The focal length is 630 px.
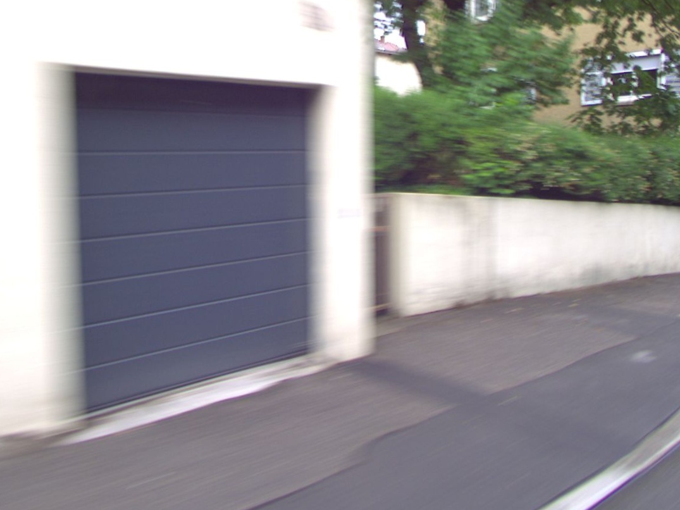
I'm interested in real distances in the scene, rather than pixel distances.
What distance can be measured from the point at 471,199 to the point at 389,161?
1518 mm

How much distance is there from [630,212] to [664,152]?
4.78 ft

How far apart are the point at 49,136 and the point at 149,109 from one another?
879mm

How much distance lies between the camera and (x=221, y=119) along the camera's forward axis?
469cm

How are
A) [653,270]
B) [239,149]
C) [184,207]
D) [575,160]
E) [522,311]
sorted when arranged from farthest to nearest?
[653,270] > [575,160] > [522,311] > [239,149] > [184,207]

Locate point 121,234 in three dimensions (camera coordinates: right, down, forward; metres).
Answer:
(-1.52, -0.13, 4.22)

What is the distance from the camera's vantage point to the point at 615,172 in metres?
10.7

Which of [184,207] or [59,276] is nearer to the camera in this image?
[59,276]

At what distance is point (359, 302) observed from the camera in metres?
7.42

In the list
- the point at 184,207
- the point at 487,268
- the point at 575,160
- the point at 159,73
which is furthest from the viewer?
the point at 575,160

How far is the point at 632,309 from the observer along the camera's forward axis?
872 cm

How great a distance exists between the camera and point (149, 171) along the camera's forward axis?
4320 millimetres

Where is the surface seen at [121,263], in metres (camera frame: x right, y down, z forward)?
(-1.51, 0.06, 4.22)

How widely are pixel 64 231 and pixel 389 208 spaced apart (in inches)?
162

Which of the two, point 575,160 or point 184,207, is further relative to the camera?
point 575,160

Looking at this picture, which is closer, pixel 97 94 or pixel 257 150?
pixel 97 94

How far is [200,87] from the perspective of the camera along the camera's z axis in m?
4.52

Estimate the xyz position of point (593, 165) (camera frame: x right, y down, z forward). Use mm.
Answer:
(3843, -1336, 10050)

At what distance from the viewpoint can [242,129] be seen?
4.83m

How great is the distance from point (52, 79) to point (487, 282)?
6.24 metres

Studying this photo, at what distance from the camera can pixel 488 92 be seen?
30.3 feet

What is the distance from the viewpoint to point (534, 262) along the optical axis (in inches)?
372

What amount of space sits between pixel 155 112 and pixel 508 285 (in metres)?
6.08
